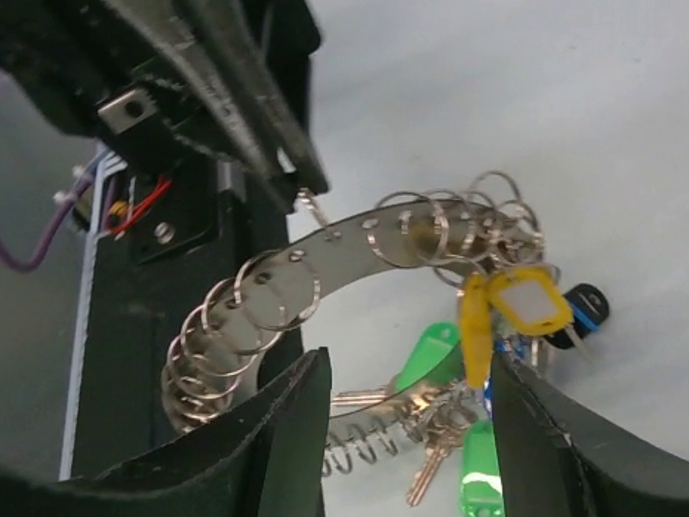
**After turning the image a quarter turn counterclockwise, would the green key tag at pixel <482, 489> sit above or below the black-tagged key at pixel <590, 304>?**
below

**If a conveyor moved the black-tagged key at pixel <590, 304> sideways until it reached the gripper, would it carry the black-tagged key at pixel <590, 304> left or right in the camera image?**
left

